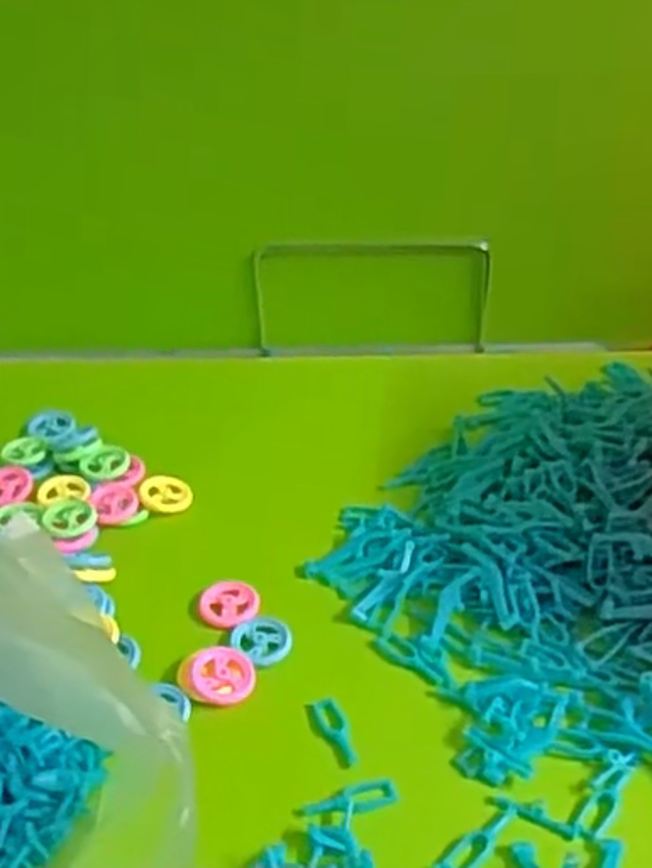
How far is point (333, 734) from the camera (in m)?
0.452
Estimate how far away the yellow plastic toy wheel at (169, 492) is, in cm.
58.1
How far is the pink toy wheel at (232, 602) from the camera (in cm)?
51.6
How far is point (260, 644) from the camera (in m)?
0.491
